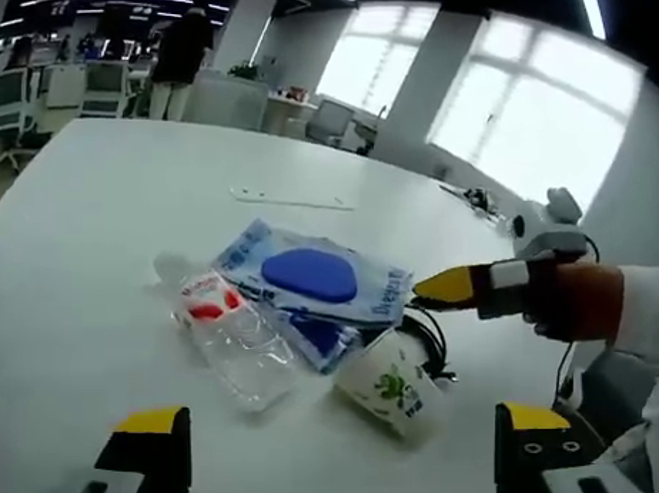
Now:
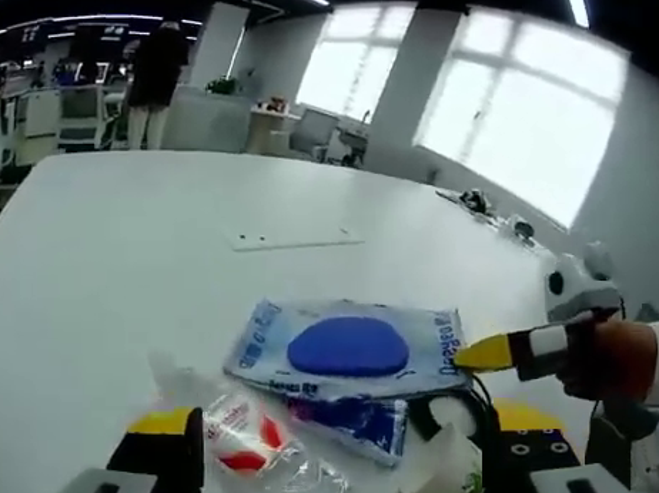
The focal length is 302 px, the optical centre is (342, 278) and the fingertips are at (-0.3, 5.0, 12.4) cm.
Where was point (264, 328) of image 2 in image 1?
[252, 243]
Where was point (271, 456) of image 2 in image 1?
[228, 312]
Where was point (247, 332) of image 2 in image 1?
[235, 244]
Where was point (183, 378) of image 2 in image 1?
[177, 264]
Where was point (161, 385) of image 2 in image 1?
[160, 273]
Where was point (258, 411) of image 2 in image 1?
[227, 283]
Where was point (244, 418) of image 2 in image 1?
[214, 284]
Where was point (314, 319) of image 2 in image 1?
[291, 246]
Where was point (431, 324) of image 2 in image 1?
[385, 275]
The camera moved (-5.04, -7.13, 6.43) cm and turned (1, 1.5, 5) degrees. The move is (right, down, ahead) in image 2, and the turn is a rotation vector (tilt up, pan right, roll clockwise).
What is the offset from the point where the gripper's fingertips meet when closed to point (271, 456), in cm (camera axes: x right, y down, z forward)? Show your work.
Same point in image 1: (228, 312)
Lens distortion: too large to triangulate
Depth by eye: about 15.7 cm
Right of the camera: about -4.3 cm
Down from the camera: about 10.9 cm
Offset = (right, down, depth) - fingertips = (-4.3, 10.9, 15.7) - (-0.3, 5.0, 12.4) = (-4.0, 5.9, 3.3) cm
If I closed now, would that point be between the fingertips? no
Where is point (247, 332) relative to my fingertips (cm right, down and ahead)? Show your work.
Same point in image 1: (235, 244)
Lens distortion: small
With the camera's turn undone = (235, 244) rotated by (-1, -1.5, -5) degrees = (224, 259)
Disparity in y = 259 - 332 = -73 px
Pixels from centre = 259 - 278 = -19 px
Depth = (focal length * move down - pixels from centre * move ahead) / disparity = (302 * (-7.13) - (-19) * 6.43) / (-73) = (-2153.26 - (-122.17)) / (-73) = -2031.09 / (-73) = 27.8 cm
Right of the camera: about -9.2 cm
Down from the camera: about 5.3 cm
Offset = (right, down, depth) - fingertips = (-9.2, 5.3, 27.8) - (-0.3, 5.0, 12.4) = (-8.9, 0.3, 15.4) cm
If I closed now, would that point be between the fingertips? no
